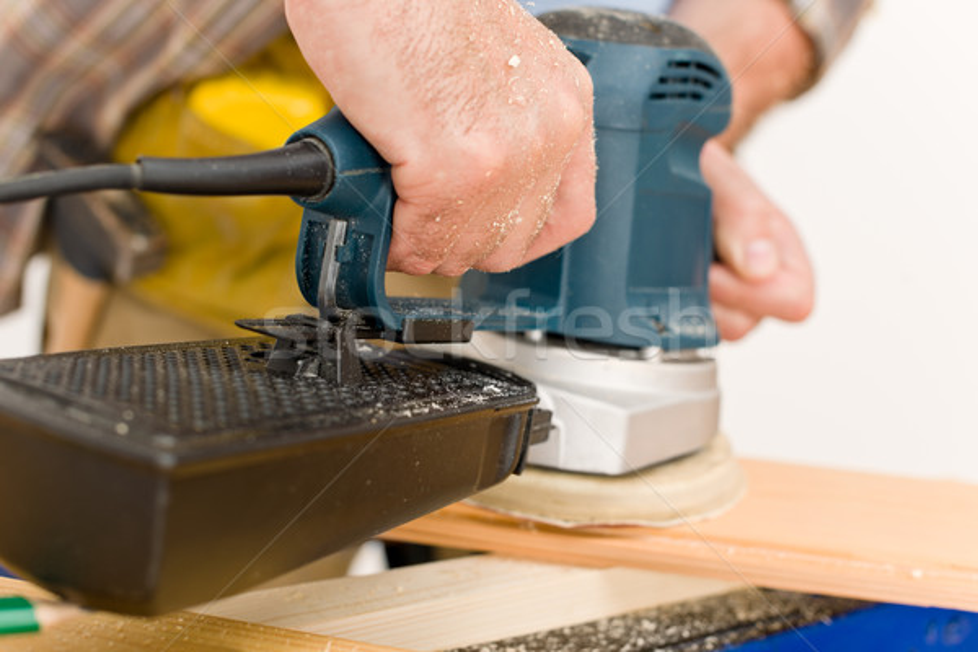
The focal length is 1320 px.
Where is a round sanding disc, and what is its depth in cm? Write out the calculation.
Position in the image: (623, 494)
Opposite edges: (470, 501), (744, 481)
Span in pixels = sqrt((744 - 470)^2 + (501 - 481)^2) = 275 px
Actual span ≈ 12.3 cm
Depth = focal length * actual span / span in pixels = 1320 * 12.3 / 275 = 59.0 cm
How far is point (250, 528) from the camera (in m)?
0.417
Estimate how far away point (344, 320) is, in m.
0.493
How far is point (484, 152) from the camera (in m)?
0.481
